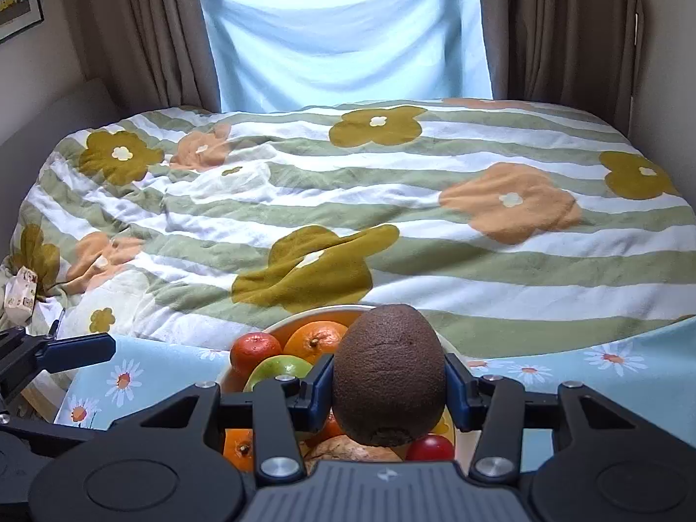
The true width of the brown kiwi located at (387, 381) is 3.8 cm.
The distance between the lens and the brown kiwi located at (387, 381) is 11.4 cm.
